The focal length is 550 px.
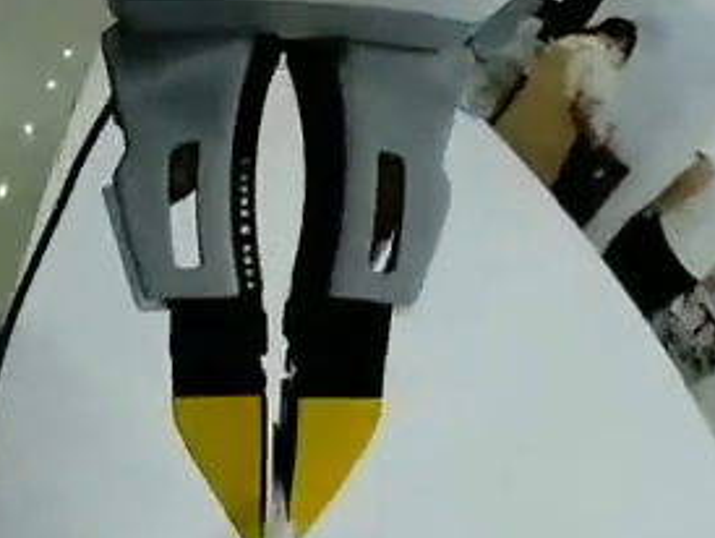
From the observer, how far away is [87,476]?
0.28 m

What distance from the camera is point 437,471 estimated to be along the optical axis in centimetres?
42.5

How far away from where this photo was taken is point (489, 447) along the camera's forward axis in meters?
0.48

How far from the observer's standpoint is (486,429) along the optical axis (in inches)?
19.59

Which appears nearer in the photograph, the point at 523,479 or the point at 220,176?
the point at 220,176

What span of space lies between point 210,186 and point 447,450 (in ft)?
1.24

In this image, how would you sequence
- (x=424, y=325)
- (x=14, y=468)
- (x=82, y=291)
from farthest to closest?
(x=424, y=325)
(x=82, y=291)
(x=14, y=468)

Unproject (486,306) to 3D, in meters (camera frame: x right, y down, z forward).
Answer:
(0.161, 0.044, 0.674)

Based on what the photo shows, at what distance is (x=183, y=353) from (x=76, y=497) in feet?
0.64

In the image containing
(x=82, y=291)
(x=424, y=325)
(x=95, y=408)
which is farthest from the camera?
(x=424, y=325)

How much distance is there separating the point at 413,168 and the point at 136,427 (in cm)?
26.2

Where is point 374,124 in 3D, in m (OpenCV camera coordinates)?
(0.005, -0.037, 0.138)

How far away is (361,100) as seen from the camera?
13.6 cm

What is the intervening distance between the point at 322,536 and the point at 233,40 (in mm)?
307

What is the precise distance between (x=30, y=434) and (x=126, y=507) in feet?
0.24

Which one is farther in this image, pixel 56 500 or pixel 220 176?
pixel 56 500

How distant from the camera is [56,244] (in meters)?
0.39

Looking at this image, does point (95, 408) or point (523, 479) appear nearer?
point (95, 408)

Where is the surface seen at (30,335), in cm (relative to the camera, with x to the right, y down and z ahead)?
(-21.5, 4.1, 31.8)

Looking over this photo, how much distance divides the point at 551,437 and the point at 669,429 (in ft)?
1.13

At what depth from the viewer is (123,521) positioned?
0.27m

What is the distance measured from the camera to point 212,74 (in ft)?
0.42

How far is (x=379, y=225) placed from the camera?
145 millimetres
